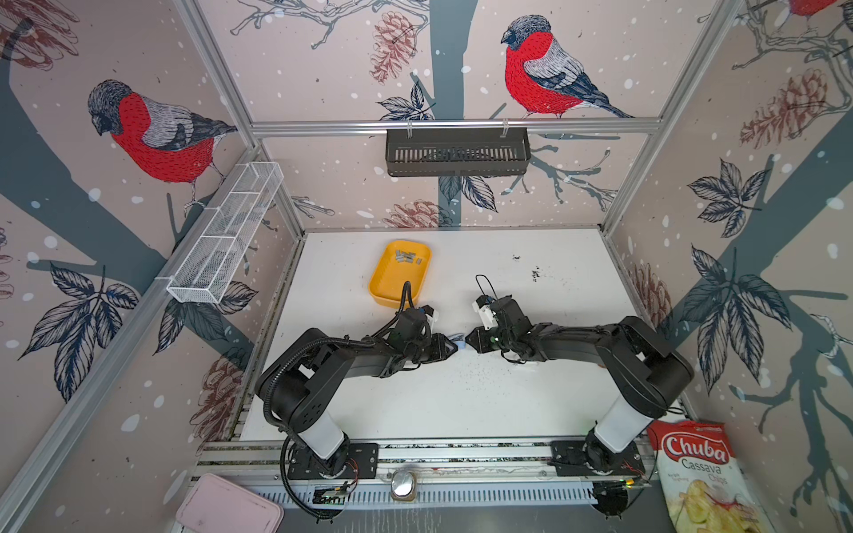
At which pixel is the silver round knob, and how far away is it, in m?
(402, 479), 0.633 m
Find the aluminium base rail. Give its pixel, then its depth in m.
(542, 471), 0.732 m
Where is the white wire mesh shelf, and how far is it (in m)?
(224, 229), 0.801 m
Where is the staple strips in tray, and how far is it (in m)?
(400, 256), 1.147 m
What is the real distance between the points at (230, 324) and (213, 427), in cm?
25.4
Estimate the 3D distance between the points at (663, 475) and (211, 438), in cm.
106.2
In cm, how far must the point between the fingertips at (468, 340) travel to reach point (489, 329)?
10.6
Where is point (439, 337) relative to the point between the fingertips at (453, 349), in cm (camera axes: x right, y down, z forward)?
-4.0, -5.5, -8.6
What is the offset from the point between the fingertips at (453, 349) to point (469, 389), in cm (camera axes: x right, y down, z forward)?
4.0, 9.2, -4.8
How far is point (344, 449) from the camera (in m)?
0.656
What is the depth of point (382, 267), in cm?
108.0
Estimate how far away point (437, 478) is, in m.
0.731
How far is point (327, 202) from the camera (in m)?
1.192
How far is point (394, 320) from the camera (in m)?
0.747
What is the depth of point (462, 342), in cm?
92.1
